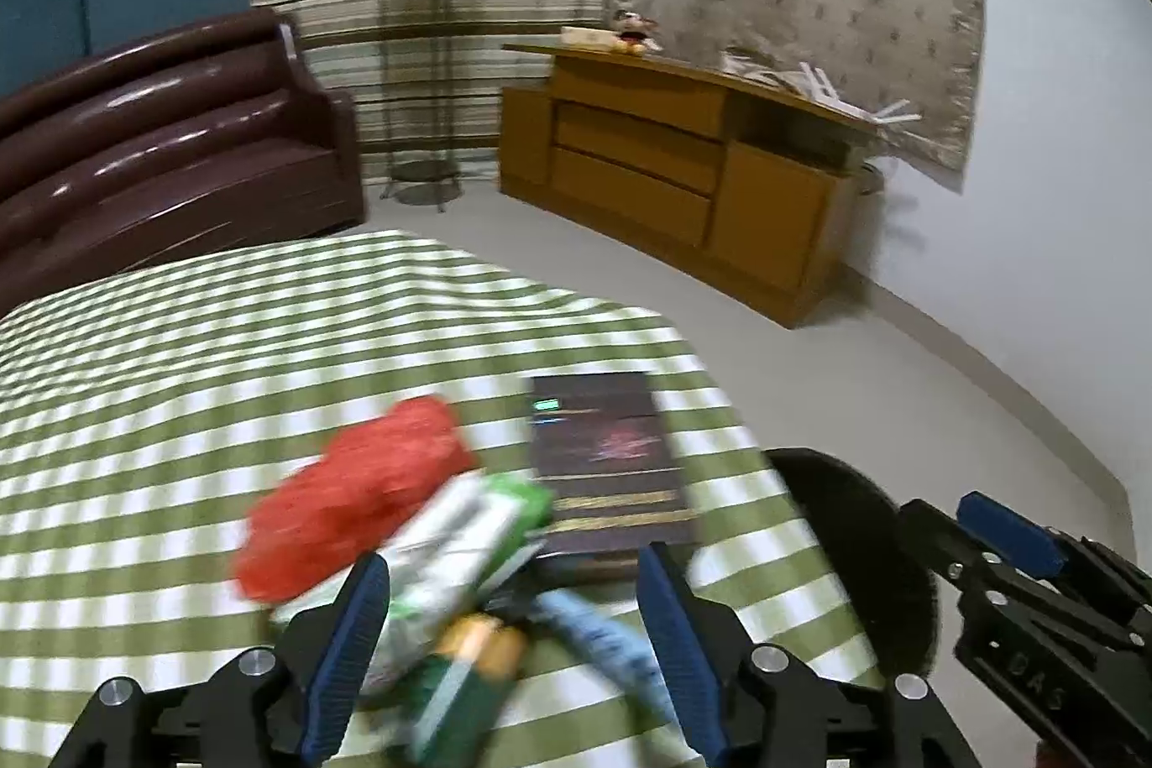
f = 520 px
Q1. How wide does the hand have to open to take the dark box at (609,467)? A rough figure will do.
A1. 0.05 metres

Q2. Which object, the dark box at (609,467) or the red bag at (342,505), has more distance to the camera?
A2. the dark box

